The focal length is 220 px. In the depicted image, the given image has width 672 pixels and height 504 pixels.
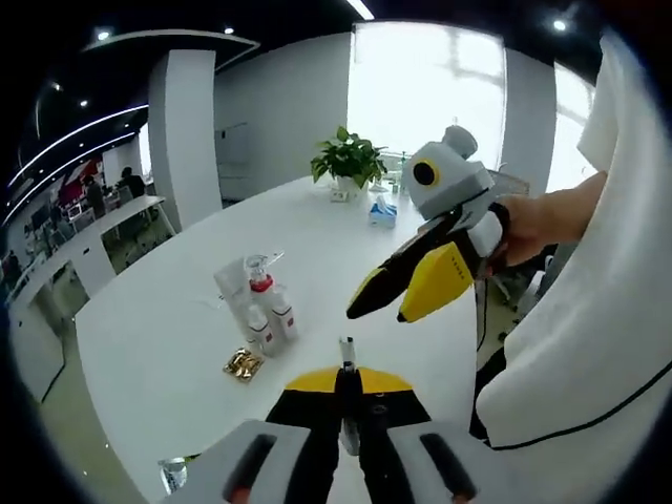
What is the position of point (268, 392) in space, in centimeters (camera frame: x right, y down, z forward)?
(-12.9, 20.9, 31.1)

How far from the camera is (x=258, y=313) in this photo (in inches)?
12.79

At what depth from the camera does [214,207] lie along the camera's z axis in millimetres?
2444

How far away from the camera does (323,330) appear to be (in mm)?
430

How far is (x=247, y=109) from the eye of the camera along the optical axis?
2.31m

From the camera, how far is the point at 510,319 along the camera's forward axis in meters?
1.36

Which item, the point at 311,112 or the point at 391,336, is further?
the point at 311,112

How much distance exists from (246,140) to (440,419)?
11.256 feet

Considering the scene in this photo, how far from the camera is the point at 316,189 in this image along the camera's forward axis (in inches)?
51.07

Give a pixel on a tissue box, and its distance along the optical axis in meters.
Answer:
(383,213), 0.814 meters

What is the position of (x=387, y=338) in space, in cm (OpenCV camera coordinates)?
(8.2, 14.1, 41.4)

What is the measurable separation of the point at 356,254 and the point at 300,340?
13.35 inches

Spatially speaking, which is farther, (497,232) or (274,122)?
(274,122)

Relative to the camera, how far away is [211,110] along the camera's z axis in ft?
5.88

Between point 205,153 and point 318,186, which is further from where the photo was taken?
point 205,153

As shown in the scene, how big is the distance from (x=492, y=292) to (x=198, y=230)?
84.88 inches

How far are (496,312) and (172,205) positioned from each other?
11.185 ft

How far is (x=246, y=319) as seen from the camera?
1.044 ft

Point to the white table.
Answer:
[158, 347]

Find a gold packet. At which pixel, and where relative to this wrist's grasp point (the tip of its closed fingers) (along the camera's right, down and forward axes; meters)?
(244, 365), offset (-0.183, 0.130, 0.220)

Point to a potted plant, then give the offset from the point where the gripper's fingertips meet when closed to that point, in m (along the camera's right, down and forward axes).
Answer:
[350,163], offset (0.022, -0.537, 0.843)
